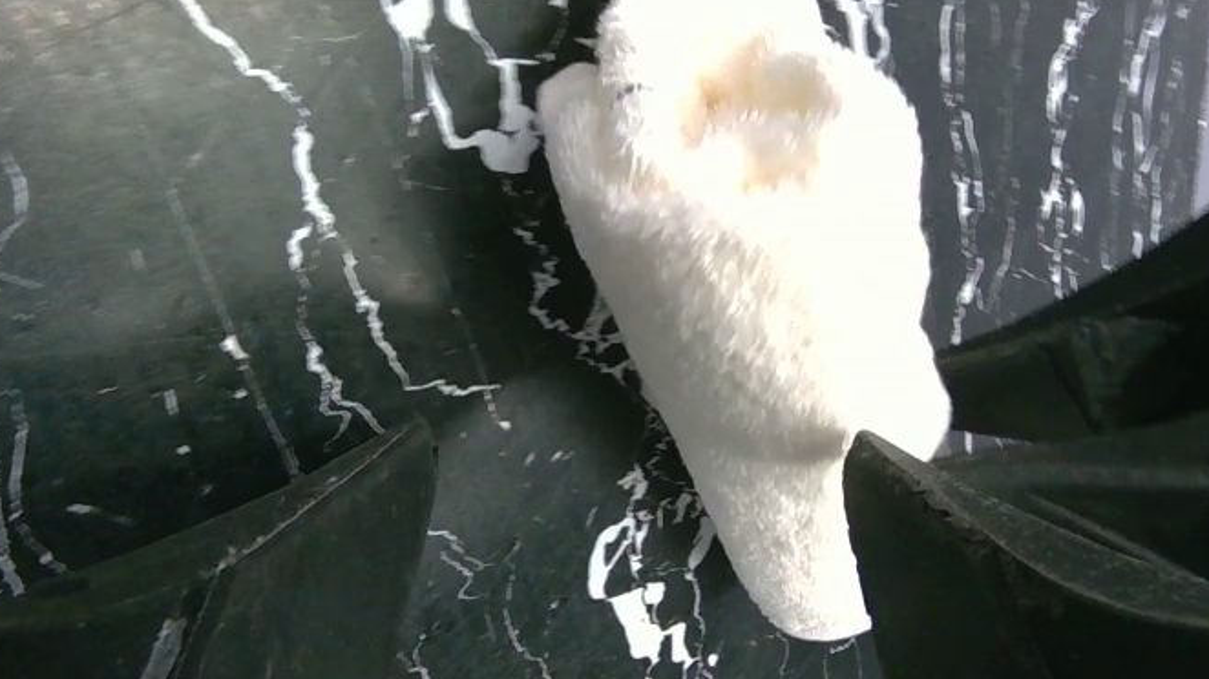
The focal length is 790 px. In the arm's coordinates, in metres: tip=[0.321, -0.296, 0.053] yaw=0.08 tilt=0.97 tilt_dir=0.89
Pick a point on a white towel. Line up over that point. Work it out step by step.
White towel: at (736, 152)
Spot straight below the gripper: (519, 409)
Offset right in the picture ≈ 0.016 m
Offset up in the picture ≈ 0.055 m
Picture right, in the arm's axes = (cos(yaw), sin(yaw)) = (cos(0.08), sin(0.08)) = (0.997, 0.080)
Picture up, in the arm's axes = (-sin(yaw), cos(yaw)) = (-0.080, 0.997)
Move = offset right × picture right + offset up × picture up = 0.016 × (0.997, 0.080) + 0.055 × (-0.080, 0.997) = (0.012, 0.056) m
New position = tip + move = (0.321, -0.296) + (0.012, 0.056) = (0.333, -0.240) m
Distance to move = √(0.012² + 0.056²) = 0.057 m
Lined up before moving (within 0.02 m)? 0.057 ≥ 0.02, so no
